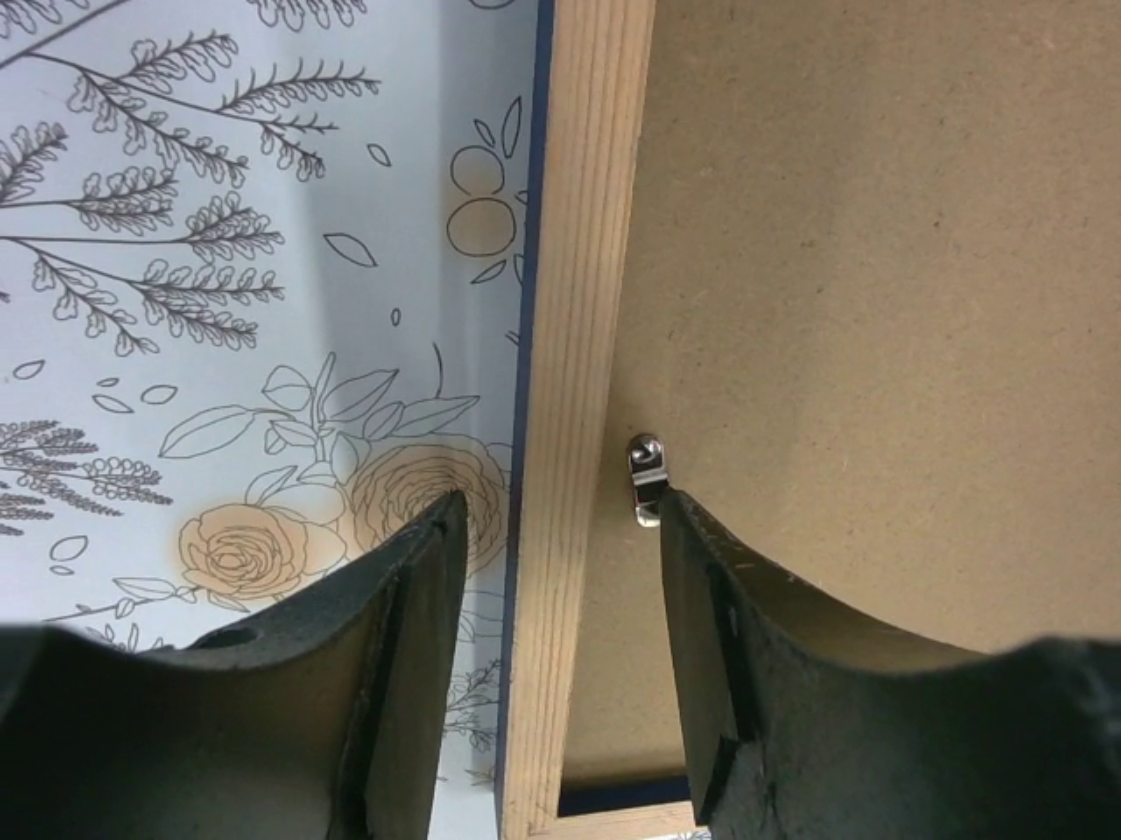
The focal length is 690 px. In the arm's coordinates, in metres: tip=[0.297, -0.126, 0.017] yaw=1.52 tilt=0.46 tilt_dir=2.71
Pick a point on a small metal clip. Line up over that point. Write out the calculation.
Small metal clip: pixel (643, 450)
Going straight down, the gripper lands at: (561, 512)
Error right in the image ≈ 0.018 m
Error up in the image ≈ 0.012 m
Image right, in the arm's axes = (cos(yaw), sin(yaw)) = (cos(1.52), sin(1.52)) = (0.051, 0.999)
Image up, in the arm's axes = (-sin(yaw), cos(yaw)) = (-0.999, 0.051)
Move = error right · image right + error up · image up = 0.018 · (0.051, 0.999) + 0.012 · (-0.999, 0.051) = (-0.011, 0.019) m
Target = tip + move = (0.297, -0.126) + (-0.011, 0.019) = (0.286, -0.107) m
Distance to move = √((-0.011)² + 0.019²) = 0.022 m
Lined up before the move (within 0.02 m)? 0.022 ≥ 0.02, so no
